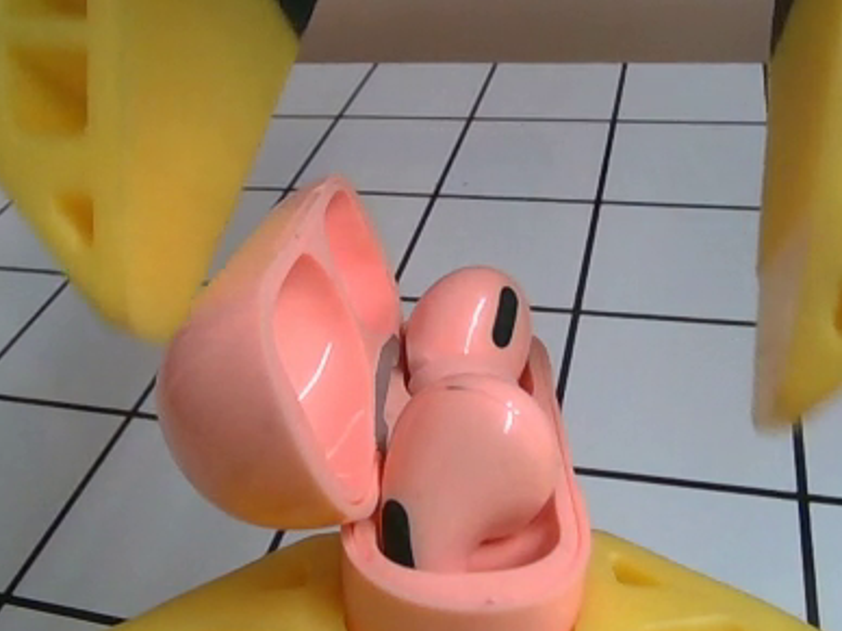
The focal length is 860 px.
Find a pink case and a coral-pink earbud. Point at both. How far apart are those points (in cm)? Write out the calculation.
Pink case: at (268, 378), depth ≈ 6.2 cm
Coral-pink earbud: at (469, 475), depth ≈ 7.1 cm
Difference in the image plane ≈ 1.8 cm
Depth difference = 7.1 - 6.2 = 0.9 cm
Straight-line distance = sqrt(difference in the image plane^2 + depth difference^2) = sqrt(1.8^2 + 0.9^2) = 2.0 cm
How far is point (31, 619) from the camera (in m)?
0.330
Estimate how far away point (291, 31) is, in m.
0.139
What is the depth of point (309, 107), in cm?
65.8
